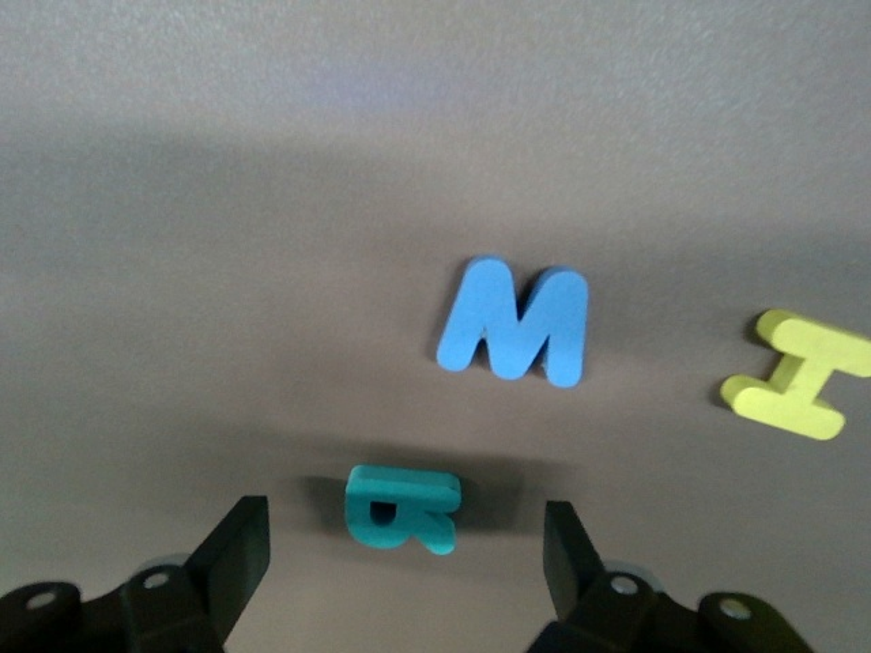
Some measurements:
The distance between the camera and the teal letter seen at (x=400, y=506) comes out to 6 in.
